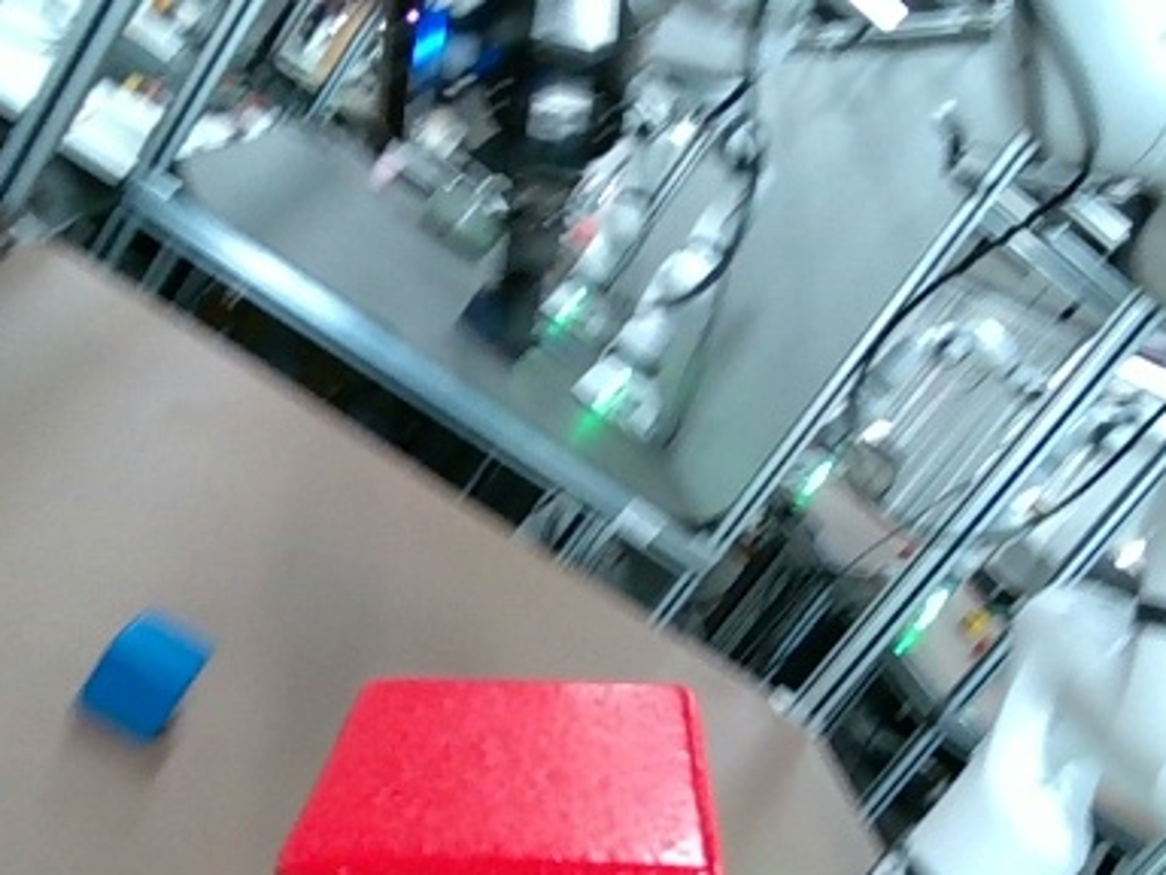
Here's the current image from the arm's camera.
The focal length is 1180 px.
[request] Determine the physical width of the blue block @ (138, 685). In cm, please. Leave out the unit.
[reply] 5.3
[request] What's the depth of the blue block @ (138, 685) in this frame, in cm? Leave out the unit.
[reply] 69.4
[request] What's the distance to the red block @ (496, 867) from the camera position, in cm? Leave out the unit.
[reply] 13.0
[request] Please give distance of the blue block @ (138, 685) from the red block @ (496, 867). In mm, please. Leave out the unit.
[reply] 620
